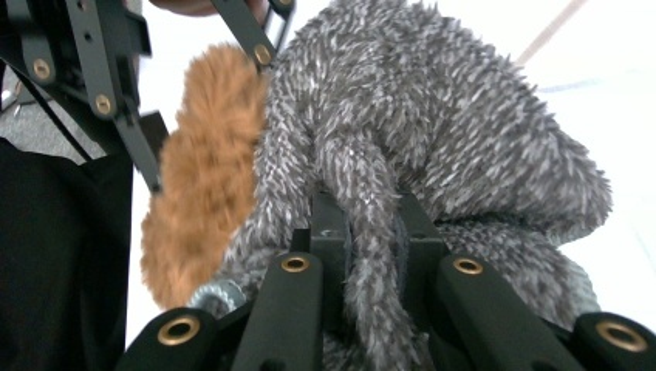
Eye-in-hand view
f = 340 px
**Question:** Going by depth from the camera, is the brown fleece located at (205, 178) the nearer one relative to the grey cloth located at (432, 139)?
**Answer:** no

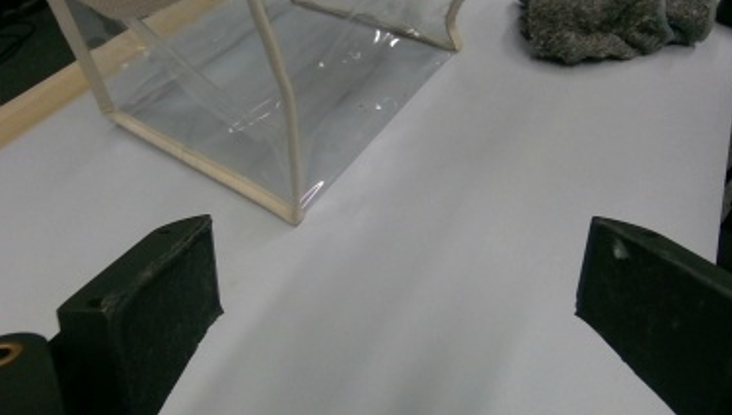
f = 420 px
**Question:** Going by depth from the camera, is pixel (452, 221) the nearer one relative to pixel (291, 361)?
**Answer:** no

